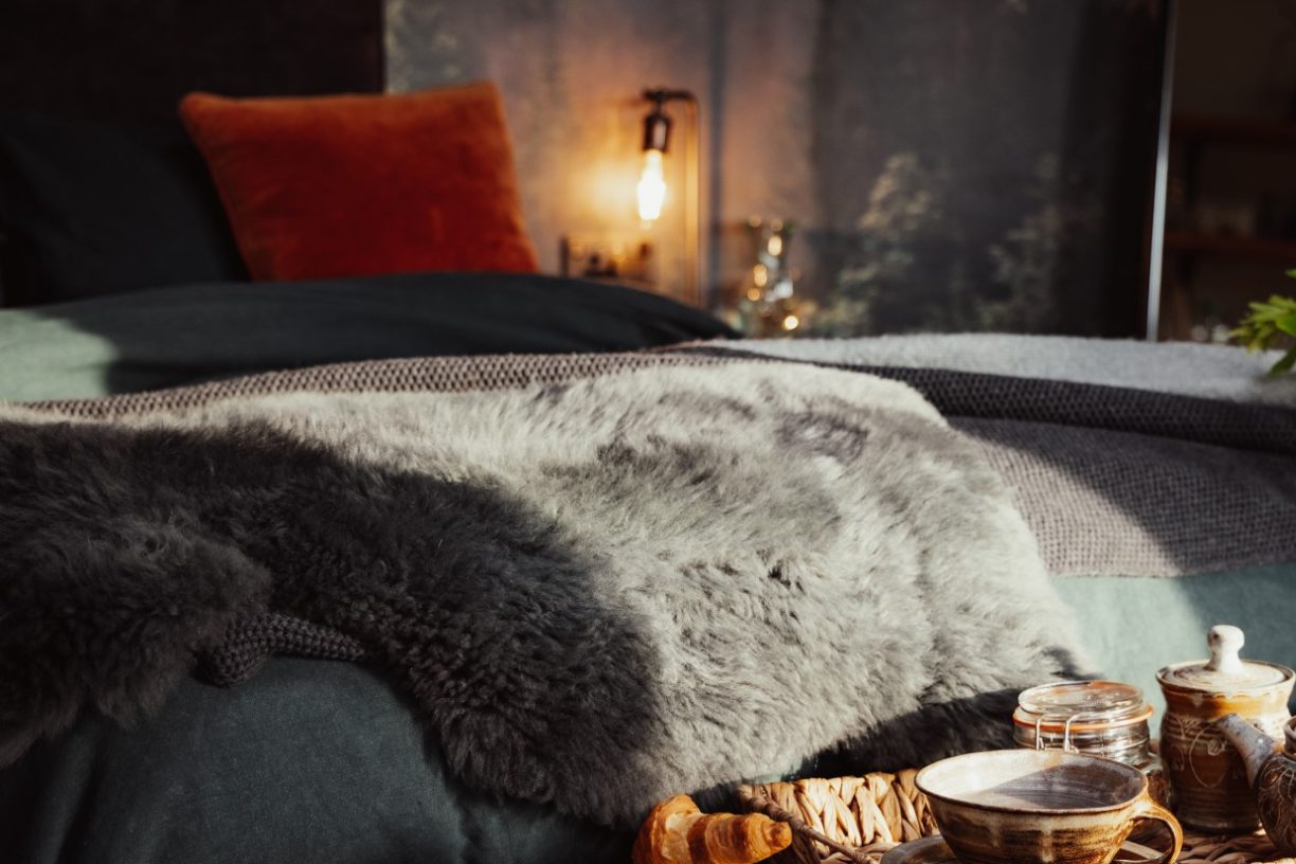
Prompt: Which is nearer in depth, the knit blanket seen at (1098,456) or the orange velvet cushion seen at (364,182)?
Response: knit blanket

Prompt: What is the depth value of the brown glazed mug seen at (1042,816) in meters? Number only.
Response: 1.32

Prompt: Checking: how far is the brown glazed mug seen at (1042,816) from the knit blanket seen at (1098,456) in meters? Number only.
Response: 0.55

